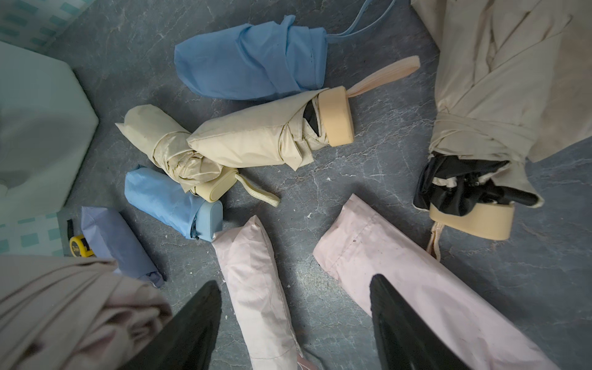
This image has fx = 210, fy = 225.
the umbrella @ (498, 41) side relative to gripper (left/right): Right
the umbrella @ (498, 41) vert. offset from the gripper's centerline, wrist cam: 0.102 m up
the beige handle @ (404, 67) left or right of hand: Right
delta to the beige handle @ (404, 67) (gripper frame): 0.084 m right, 0.089 m up and 0.114 m forward
